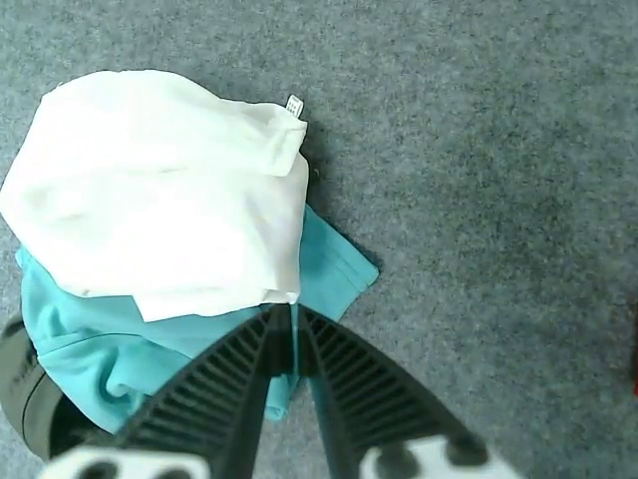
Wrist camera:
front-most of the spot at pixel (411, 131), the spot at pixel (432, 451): spot at pixel (432, 451)
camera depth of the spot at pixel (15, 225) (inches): 8.7
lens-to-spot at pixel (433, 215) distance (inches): 10.7
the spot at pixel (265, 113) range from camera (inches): 10.0
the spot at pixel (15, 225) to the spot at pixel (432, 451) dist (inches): 8.7
